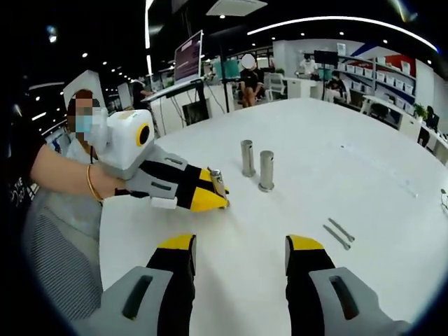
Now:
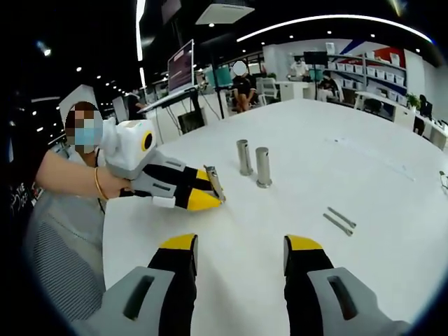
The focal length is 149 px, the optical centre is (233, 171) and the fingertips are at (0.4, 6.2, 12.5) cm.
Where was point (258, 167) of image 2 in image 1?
[262, 170]
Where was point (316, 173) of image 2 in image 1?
[319, 180]
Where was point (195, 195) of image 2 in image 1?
[199, 196]
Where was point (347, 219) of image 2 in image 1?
[346, 232]
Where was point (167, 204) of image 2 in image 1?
[168, 205]
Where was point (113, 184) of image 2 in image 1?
[106, 183]
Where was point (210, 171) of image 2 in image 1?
[215, 177]
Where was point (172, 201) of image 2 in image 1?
[173, 202]
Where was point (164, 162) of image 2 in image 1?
[164, 159]
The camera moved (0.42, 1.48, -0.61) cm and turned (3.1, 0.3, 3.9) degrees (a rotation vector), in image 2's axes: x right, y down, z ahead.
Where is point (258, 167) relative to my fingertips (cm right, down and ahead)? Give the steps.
Match in image 1: (262, 170)
Lens distortion: small
With the camera's turn undone = (262, 170) rotated by (-3.1, -0.3, -3.9) degrees = (261, 176)
Parallax in y = 176 - 167 = 9 px, too small to triangulate
Depth by eye ≈ 22.5 cm
Right of the camera = (x - centre x) * depth / focal length = (258 - 233) * 22.5 / 149 = 3.8 cm
Down from the camera = (y - centre y) * depth / focal length = (167 - 171) * 22.5 / 149 = -0.6 cm
Offset = (right, down, depth) - fingertips = (3.8, -0.6, 22.5) - (0.4, 6.2, 12.5) = (3.4, -6.8, 10.0) cm
Between the fingers? no
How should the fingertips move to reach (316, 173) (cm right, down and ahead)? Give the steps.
Match in image 1: (319, 180)
Lens distortion: too large to triangulate
Depth by eye ≈ 24.2 cm
Right of the camera ≈ 15.3 cm
Down from the camera ≈ 0.4 cm
Offset = (right, down, depth) - fingertips = (15.3, 0.4, 24.2) - (0.4, 6.2, 12.5) = (14.9, -5.8, 11.7) cm
Between the fingers? no
